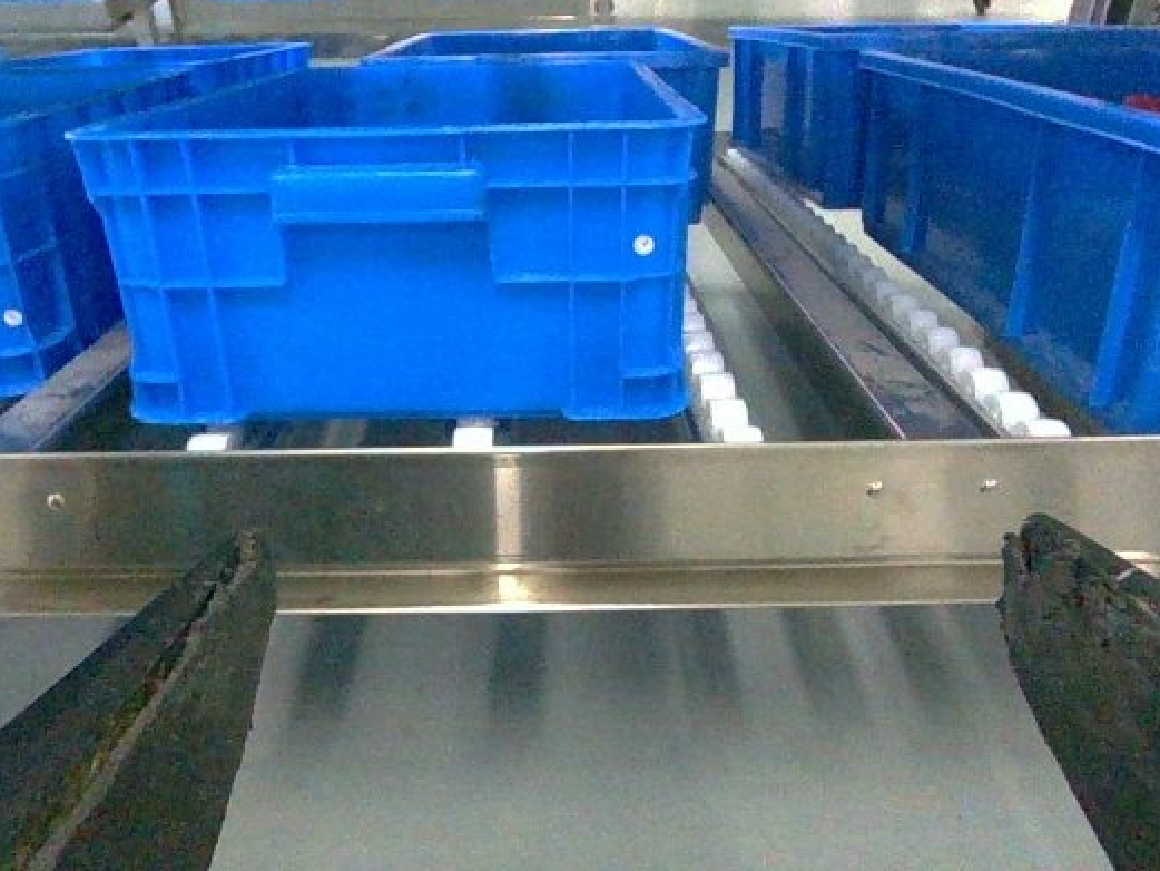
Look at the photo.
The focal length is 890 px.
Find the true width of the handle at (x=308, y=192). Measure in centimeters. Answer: Something like 3 centimeters.
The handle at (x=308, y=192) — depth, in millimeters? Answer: Roughly 426 millimeters.
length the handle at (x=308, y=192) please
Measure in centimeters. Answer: 10 centimeters or so.
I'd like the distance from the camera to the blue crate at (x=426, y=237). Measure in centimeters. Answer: Roughly 45 centimeters.
